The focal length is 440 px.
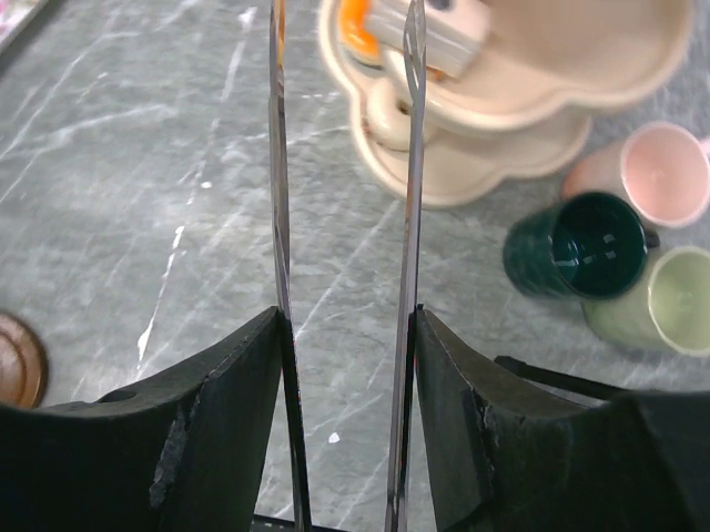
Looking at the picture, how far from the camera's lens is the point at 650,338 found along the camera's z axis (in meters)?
0.352

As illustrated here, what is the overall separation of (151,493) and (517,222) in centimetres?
40.9

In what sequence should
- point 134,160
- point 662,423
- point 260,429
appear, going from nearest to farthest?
1. point 662,423
2. point 260,429
3. point 134,160

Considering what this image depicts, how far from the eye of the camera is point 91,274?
35.3 centimetres

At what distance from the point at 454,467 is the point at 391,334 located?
31.2cm

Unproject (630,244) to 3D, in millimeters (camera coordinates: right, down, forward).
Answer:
(221, -16, 357)

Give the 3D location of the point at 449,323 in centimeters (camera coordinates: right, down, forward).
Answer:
(8.0, 5.5, 40.2)

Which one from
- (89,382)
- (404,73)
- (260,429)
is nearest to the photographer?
(260,429)

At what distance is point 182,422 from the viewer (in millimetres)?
68

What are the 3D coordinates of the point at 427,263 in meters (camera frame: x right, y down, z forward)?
(0.059, 0.000, 0.404)

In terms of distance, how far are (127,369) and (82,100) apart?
22.9cm

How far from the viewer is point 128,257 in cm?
35.9

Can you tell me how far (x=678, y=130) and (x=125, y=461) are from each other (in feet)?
1.465

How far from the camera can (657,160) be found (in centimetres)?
38.0

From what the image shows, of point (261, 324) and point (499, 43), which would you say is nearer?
point (261, 324)

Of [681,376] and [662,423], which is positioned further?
[681,376]

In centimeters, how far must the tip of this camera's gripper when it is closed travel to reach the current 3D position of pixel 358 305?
24.1

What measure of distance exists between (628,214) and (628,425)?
1.228 ft

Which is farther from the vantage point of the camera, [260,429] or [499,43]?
[499,43]

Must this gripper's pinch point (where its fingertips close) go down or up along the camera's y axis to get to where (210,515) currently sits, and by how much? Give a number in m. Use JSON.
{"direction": "down", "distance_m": 0.030}

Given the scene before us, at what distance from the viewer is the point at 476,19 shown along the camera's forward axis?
241 millimetres

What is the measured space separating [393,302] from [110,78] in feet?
1.025

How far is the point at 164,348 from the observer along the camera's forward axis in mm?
357

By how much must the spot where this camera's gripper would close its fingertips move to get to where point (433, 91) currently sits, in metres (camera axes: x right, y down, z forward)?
(0.049, -0.126, 0.123)

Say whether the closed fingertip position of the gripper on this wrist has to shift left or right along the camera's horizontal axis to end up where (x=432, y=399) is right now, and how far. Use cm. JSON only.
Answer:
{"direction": "right", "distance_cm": 2.2}

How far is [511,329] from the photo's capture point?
16.23 inches

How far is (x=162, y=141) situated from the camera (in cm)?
37.3
